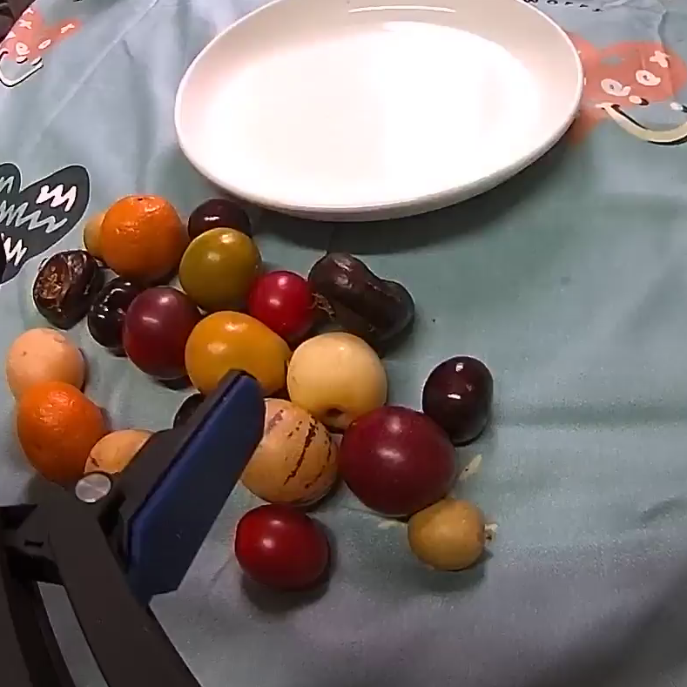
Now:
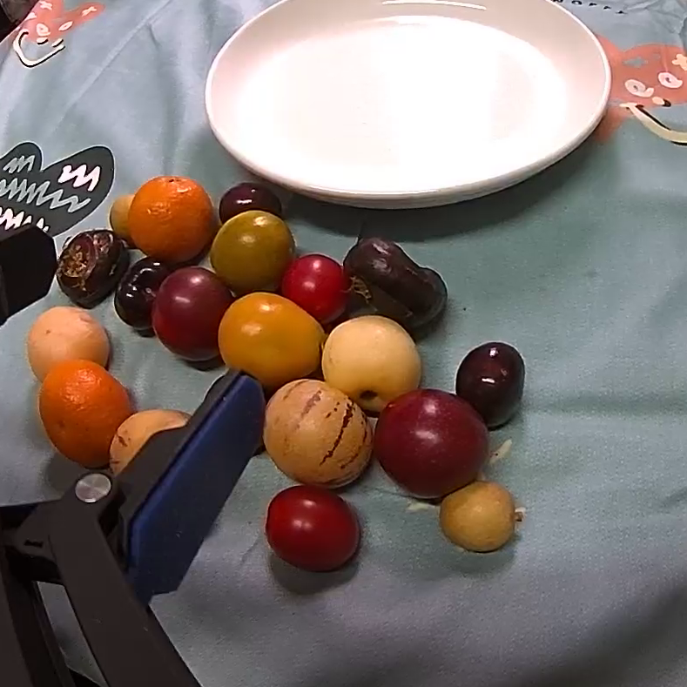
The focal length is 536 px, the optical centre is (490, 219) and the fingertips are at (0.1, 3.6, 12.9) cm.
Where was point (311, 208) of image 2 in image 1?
[280, 223]
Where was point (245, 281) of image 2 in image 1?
[213, 299]
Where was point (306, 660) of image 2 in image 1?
[277, 679]
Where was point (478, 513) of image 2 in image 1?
[444, 532]
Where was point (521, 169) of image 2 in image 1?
[491, 175]
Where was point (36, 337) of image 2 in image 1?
[13, 358]
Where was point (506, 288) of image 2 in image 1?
[477, 298]
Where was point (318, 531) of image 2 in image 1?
[287, 550]
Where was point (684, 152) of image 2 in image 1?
[663, 152]
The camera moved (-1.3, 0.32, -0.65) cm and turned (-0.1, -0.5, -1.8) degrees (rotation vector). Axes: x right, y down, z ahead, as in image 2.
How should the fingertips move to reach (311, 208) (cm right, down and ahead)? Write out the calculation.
Same point in image 1: (280, 223)
Lens distortion: too large to triangulate
Depth ≈ 27.5 cm
Right of the camera ≈ -9.6 cm
Down from the camera ≈ -0.6 cm
Offset = (right, down, depth) - fingertips = (-9.6, -0.6, 27.5) - (0.1, 3.6, 12.9) = (-9.7, -4.2, 14.6) cm
Is that point where the fingertips would close? no
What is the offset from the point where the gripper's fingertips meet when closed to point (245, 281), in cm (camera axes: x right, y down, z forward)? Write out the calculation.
Same point in image 1: (213, 299)
Lens distortion: too large to triangulate
Depth ≈ 21.7 cm
Right of the camera ≈ -10.7 cm
Down from the camera ≈ 2.7 cm
Offset = (right, down, depth) - fingertips = (-10.7, 2.7, 21.7) - (0.1, 3.6, 12.9) = (-10.8, -0.9, 8.8) cm
Is that point where the fingertips would close? no
